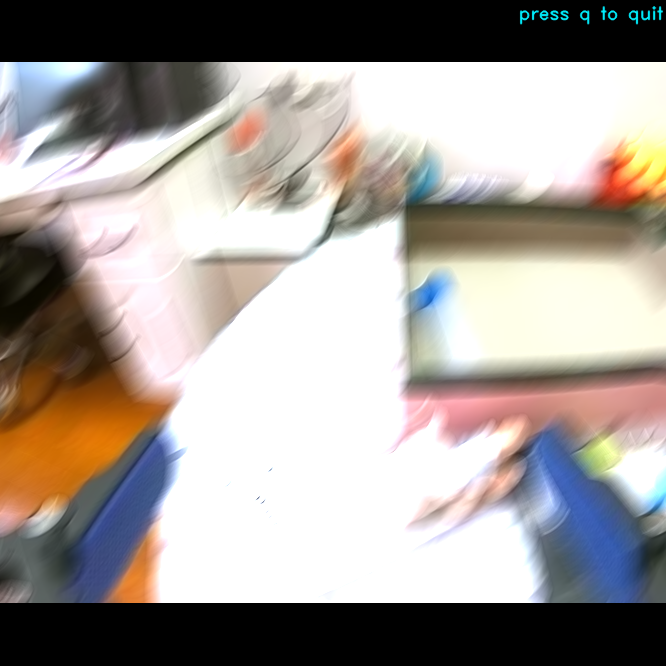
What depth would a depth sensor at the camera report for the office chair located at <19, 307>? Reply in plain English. The camera is 110 cm from the office chair located at <19, 307>.
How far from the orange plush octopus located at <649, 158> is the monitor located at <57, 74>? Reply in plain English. 180 cm
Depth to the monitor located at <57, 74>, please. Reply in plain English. The depth is 97 cm.
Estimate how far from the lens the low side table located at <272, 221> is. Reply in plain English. Around 111 cm.
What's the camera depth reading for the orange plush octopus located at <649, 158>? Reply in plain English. The depth is 85 cm.
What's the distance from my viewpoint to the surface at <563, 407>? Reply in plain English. The camera is 23 cm from the surface at <563, 407>.
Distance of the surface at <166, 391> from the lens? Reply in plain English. 125 cm or so.
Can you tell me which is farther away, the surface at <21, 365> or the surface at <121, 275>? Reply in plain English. Farther: the surface at <21, 365>
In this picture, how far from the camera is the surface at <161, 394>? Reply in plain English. 127 cm from the camera.
